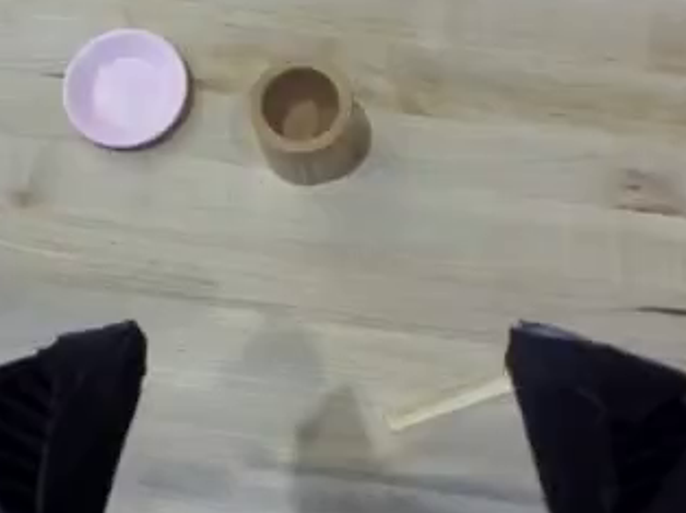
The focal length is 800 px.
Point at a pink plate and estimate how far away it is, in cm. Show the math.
Position in the image: (125, 75)
Edge pixels: (64, 88), (186, 88)
Span in pixels = 186 - 64 = 122 px
Physical span ~ 7.8 cm
Distance = focal length * physical span / span in pixels = 800 * 7.8 / 122 = 51.1 cm
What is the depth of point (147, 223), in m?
0.495
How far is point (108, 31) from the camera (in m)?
0.520
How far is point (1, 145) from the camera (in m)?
0.510
